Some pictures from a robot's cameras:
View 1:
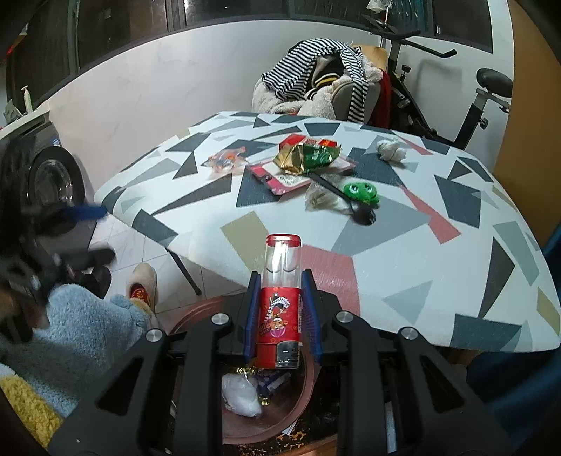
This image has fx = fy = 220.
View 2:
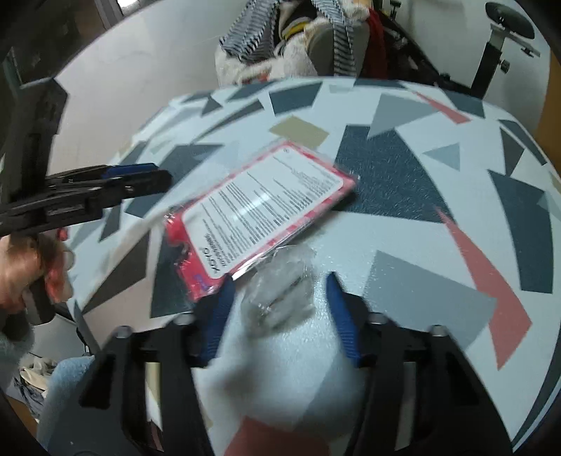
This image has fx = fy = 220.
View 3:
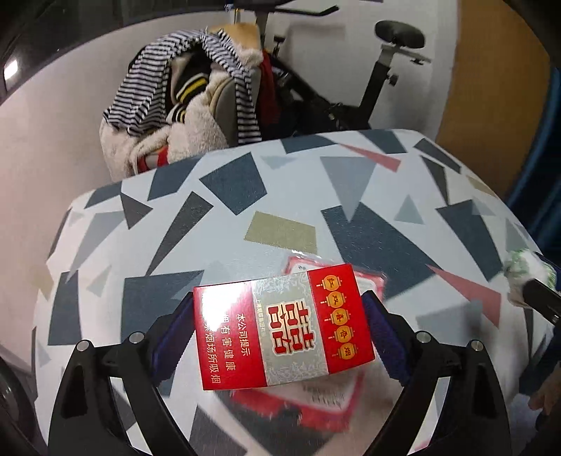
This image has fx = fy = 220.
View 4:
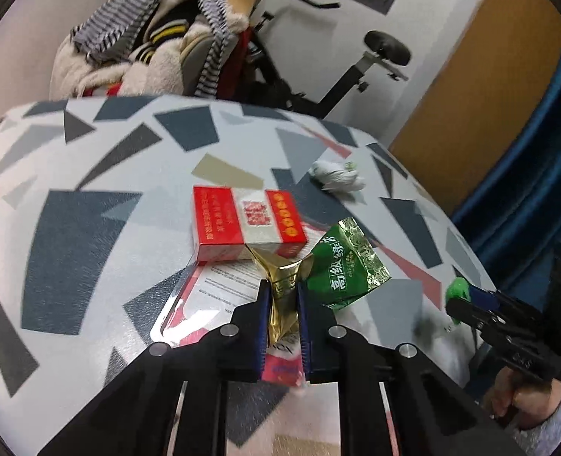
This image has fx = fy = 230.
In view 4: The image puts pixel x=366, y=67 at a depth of 71.1 centimeters.
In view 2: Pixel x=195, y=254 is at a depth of 16.1 centimeters.
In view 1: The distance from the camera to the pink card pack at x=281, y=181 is 31.1 centimeters.
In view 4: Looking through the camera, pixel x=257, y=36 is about 76.2 centimeters away.
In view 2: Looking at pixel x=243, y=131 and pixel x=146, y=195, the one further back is pixel x=243, y=131.
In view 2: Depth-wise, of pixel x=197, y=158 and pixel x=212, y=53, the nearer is pixel x=197, y=158.
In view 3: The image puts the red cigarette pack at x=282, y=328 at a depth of 9.6 centimeters.
